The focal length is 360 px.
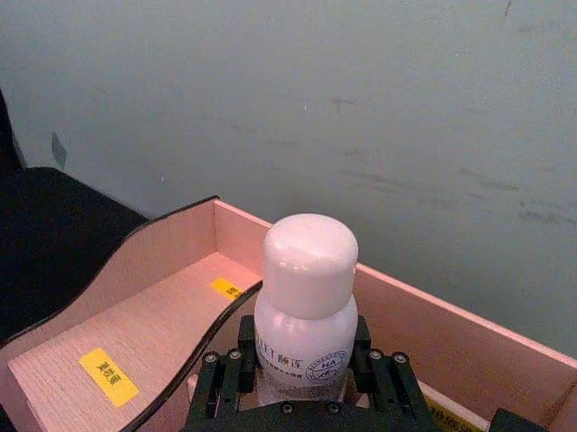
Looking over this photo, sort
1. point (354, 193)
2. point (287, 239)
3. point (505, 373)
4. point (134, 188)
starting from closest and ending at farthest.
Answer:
point (287, 239) → point (505, 373) → point (354, 193) → point (134, 188)

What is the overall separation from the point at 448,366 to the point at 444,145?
0.15 meters

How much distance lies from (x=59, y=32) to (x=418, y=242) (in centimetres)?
58.6

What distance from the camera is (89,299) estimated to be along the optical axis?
0.823 ft

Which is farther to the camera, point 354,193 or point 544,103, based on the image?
point 354,193

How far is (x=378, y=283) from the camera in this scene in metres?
0.23

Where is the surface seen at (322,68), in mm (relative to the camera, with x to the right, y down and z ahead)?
(30, -122, 293)

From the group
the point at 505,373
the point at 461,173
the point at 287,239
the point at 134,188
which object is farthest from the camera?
the point at 134,188

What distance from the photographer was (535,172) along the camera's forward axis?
230mm

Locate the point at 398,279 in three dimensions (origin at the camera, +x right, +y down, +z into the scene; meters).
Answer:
(0.103, 0.058, 0.326)

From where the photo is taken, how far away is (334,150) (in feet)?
1.03

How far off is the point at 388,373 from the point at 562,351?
0.708ft

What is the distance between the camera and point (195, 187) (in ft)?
1.52

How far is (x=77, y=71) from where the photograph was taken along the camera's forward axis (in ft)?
1.76

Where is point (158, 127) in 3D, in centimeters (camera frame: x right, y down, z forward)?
(-16.8, -11.7, 46.4)

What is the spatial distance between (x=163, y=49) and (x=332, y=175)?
0.25 metres

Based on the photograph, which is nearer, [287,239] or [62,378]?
[287,239]

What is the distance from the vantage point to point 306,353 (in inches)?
4.91

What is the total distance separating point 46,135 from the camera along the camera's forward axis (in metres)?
0.70

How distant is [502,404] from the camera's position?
19.8 centimetres

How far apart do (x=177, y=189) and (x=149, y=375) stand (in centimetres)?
31.4

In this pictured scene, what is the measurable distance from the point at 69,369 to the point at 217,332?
0.10 meters

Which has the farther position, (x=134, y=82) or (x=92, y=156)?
(x=92, y=156)
